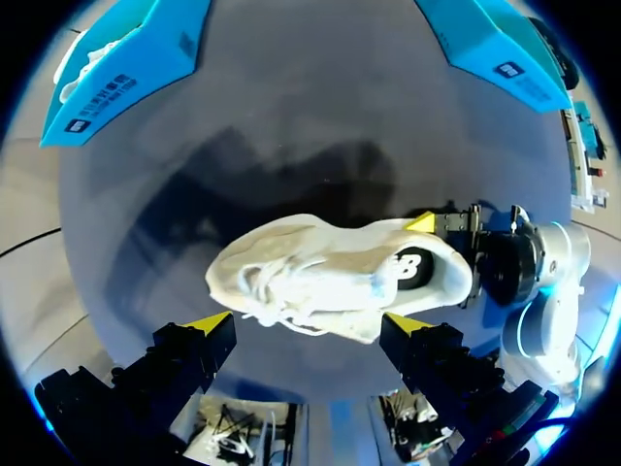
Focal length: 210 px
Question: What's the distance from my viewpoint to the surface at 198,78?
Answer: 7.8 in

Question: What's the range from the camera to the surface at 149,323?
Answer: 11.8 in

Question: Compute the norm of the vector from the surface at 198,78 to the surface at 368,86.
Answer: 9.5 in

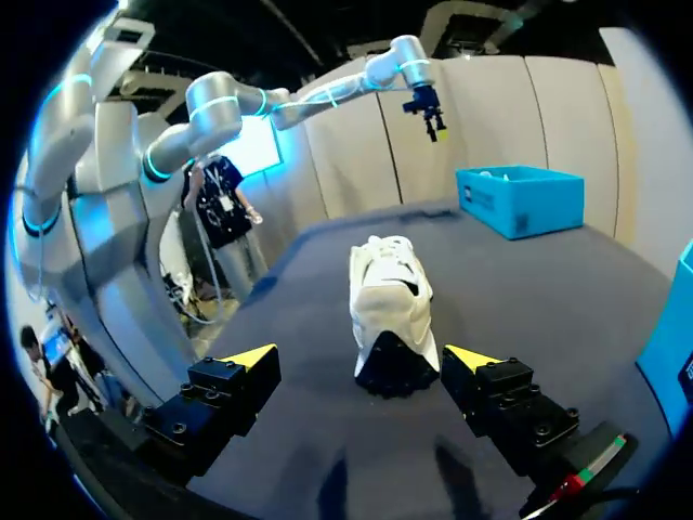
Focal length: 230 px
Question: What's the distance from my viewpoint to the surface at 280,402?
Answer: 8.9 in

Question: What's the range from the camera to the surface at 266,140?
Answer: 67.2 in

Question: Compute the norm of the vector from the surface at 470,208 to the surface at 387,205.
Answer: 47.2 in

